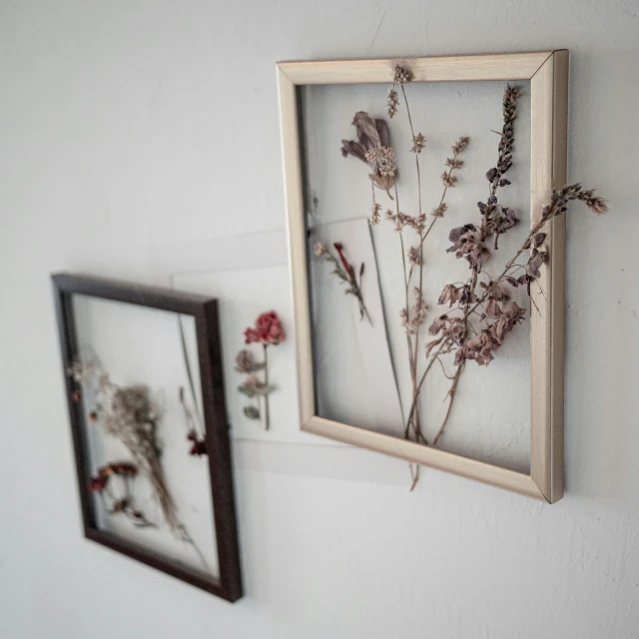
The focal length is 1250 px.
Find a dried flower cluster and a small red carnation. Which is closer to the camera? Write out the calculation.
Dried flower cluster: at (411, 224), depth ≈ 85.8 cm
Small red carnation: at (266, 329), depth ≈ 96.5 cm
Depths: 85.8 < 96.5
Closer: dried flower cluster
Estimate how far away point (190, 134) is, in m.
0.984
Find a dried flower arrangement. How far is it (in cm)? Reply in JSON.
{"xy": [470, 242], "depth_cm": 82.3}
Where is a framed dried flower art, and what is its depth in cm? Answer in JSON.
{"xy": [433, 258], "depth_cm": 86.1}
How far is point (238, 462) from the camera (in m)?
1.041
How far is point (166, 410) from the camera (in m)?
1.081
